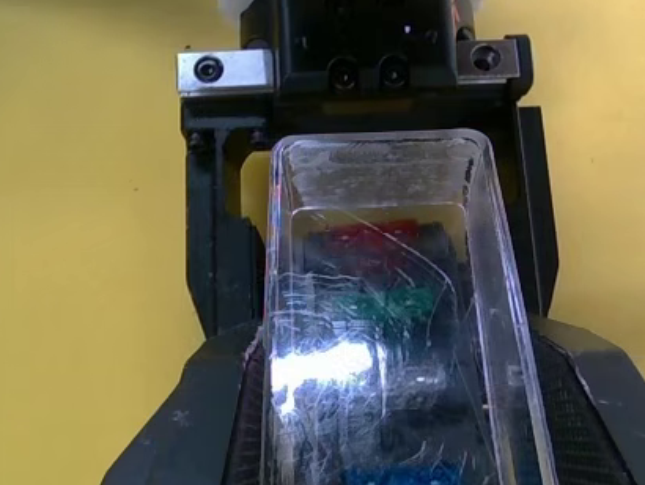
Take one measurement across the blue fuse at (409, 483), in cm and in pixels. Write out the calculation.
Physical size ≈ 1.6 cm
Edge pixels: (345, 483), (461, 483)
Apparent size = 461 − 345 = 116 px
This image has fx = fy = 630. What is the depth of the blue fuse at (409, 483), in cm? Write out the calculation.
Depth = focal length × physical size / apparent size = 630 × 1.6 / 116 = 8.7 cm
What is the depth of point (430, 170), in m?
0.106
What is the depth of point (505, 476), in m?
0.085
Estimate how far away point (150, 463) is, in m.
0.064
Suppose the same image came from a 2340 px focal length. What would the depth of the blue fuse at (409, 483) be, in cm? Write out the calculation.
Depth = focal length × physical size / apparent size = 2340 × 1.6 / 116 = 32.3 cm
